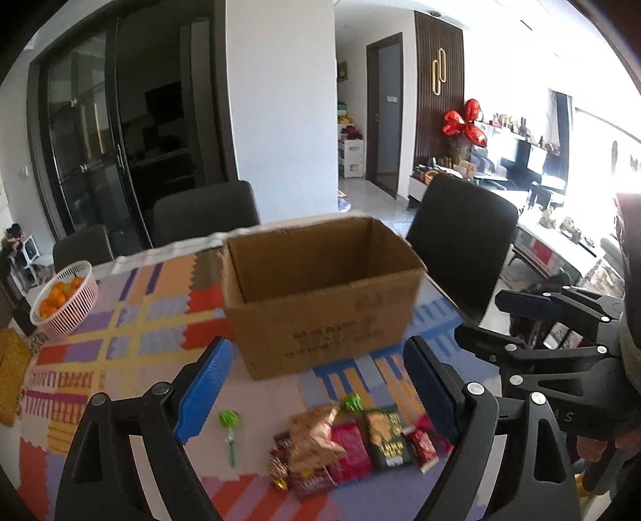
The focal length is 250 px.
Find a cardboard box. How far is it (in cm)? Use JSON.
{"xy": [319, 293], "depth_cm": 24.4}
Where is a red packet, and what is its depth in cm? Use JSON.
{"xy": [357, 465], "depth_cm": 21.2}
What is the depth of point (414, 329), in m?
0.39
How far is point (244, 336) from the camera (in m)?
0.25
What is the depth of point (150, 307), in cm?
44.0
